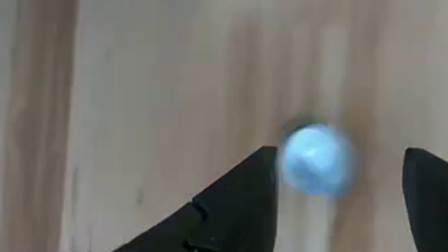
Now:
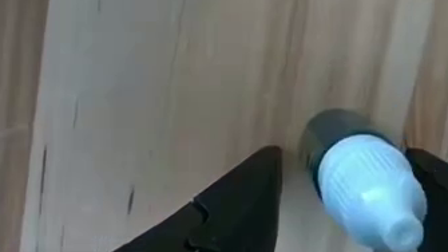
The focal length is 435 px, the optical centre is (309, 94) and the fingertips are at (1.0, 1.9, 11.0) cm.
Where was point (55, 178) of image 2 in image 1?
[85, 189]
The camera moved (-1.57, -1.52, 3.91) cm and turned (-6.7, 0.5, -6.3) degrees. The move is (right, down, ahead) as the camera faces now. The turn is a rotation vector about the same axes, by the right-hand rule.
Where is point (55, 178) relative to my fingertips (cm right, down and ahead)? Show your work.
Same point in image 1: (85, 189)
Lens distortion: small
Corrected for the turn = (85, 189) rotated by (6.7, -0.5, 6.3) degrees = (77, 112)
Parallax in y = 112 - 178 = -66 px
Pixels from centre = 112 - 94 = 18 px
Depth = (focal length * move down - pixels from centre * move ahead) / parallax = (435 * (-1.52) - 18 * 3.91) / (-66) = (-661.2 - 70.38) / (-66) = -731.58 / (-66) = 11.1 cm
Right of the camera = (x - centre x) * depth / focal length = (55 - 309) * 11.1 / 435 = -6.5 cm
Down from the camera = (y - centre y) * depth / focal length = (178 - 94) * 11.1 / 435 = 2.1 cm
Offset = (right, down, depth) - fingertips = (-6.5, 2.1, 11.1) - (1.0, 1.9, 11.0) = (-7.5, 0.2, 0.1) cm
Between the fingers? no
